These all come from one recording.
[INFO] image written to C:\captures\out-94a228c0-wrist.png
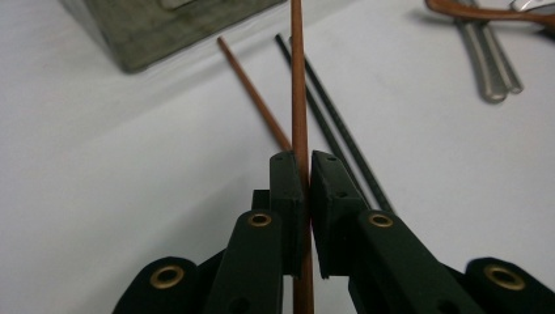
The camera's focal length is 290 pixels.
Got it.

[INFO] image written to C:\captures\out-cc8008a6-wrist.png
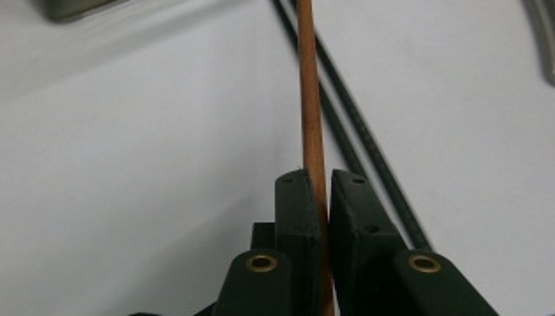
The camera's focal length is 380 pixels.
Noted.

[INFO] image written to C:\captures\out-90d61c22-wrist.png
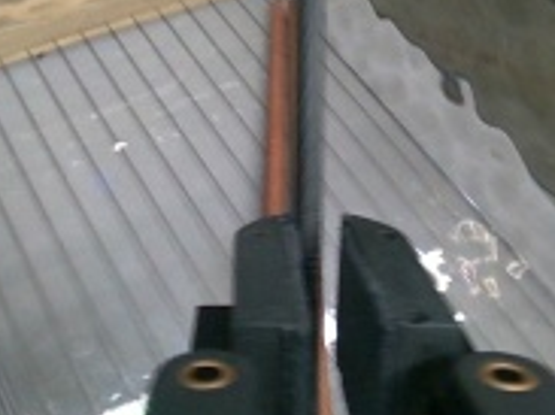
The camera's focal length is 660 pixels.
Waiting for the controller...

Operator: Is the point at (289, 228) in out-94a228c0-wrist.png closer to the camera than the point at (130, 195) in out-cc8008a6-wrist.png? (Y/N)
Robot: Y
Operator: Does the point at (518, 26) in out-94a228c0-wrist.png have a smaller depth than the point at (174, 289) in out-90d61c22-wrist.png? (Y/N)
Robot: N
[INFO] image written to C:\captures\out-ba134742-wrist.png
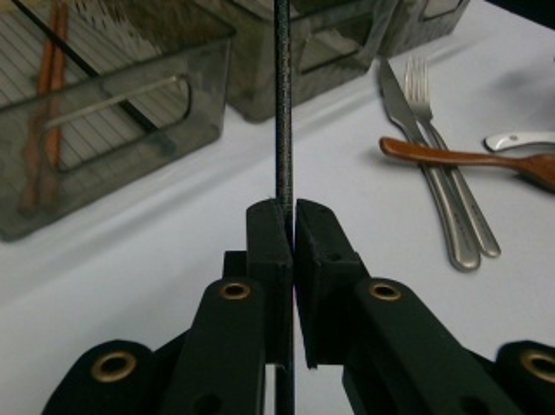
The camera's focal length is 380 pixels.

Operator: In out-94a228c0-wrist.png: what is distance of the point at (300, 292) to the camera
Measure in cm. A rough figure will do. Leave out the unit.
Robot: 9
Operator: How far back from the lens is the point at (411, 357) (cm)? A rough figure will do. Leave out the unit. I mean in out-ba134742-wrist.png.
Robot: 6
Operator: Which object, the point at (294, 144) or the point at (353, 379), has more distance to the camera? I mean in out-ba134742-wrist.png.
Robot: point at (294, 144)
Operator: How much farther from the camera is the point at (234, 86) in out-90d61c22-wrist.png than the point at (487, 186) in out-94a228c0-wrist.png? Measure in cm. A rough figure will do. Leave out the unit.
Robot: 6
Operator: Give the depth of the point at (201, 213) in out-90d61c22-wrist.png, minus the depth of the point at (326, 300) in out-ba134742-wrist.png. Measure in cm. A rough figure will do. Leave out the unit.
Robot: 12
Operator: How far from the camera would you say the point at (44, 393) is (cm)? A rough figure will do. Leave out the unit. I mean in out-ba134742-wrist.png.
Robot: 15
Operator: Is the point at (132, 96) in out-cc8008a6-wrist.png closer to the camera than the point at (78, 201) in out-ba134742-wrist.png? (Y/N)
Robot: Y
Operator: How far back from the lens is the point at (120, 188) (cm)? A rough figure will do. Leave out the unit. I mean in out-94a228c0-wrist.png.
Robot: 15
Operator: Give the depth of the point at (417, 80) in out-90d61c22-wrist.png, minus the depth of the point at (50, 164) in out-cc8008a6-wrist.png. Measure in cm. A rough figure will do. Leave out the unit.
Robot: 7
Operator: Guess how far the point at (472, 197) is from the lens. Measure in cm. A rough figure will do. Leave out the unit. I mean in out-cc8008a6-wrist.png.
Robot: 16
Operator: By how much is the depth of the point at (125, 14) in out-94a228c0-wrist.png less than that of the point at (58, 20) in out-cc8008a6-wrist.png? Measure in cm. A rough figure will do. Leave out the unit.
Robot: 3
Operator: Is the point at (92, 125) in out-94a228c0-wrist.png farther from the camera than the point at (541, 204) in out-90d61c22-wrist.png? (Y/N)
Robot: N
